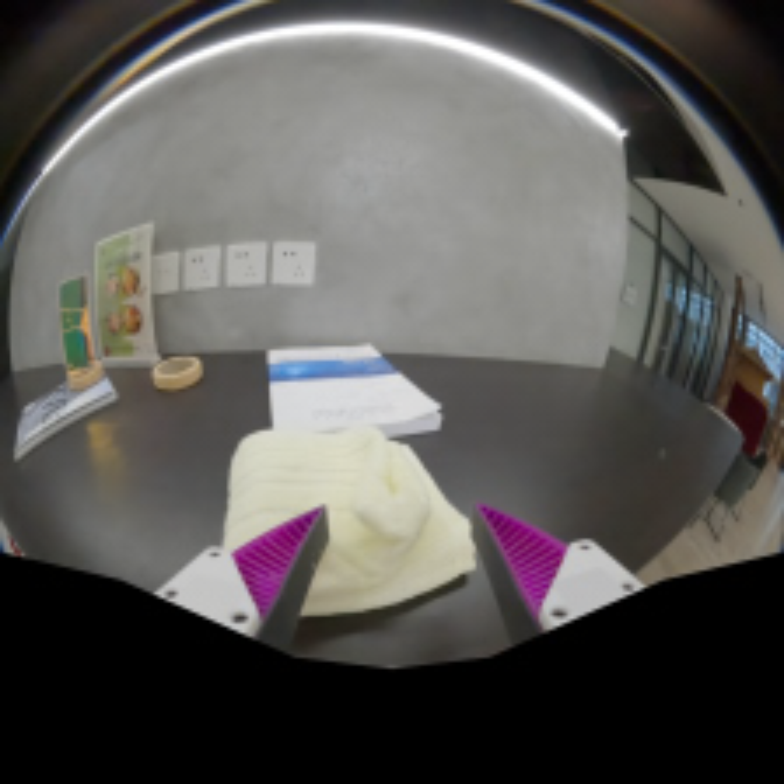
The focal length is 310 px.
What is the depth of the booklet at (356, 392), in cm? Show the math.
Actual size: about 22.1 cm
Edges: (271, 392), (421, 392)
Size in pixels = 421 - 271 = 150 px
Distance = focal length * actual size / size in pixels = 310 * 22.1 / 150 = 45.7 cm
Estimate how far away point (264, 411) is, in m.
0.399
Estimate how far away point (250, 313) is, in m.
0.573
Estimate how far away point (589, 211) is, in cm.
61.7
